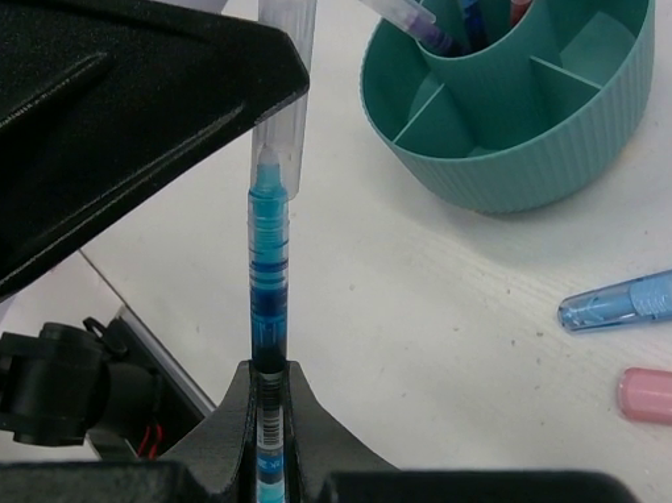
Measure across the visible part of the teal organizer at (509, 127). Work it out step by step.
Physical size: about 14.9 cm
Opposite edges: (361, 96), (647, 96)
Size in the image = 647 - 361 = 286 px
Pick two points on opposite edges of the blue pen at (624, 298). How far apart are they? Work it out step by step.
Physical size: about 2.2 cm
Opposite edges: (621, 283), (630, 323)
Size in the image = sqrt((630 - 621)^2 + (323 - 283)^2) = 41 px
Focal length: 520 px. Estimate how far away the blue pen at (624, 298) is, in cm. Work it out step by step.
Distance from the camera = focal length * physical size / size in the image = 520 * 2.2 / 41 = 27.9 cm
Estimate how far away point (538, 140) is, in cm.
24.6
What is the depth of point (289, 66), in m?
0.095
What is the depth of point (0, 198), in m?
0.095
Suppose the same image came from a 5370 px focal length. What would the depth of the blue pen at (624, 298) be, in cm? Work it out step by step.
Distance from the camera = focal length * physical size / size in the image = 5370 * 2.2 / 41 = 288.1 cm
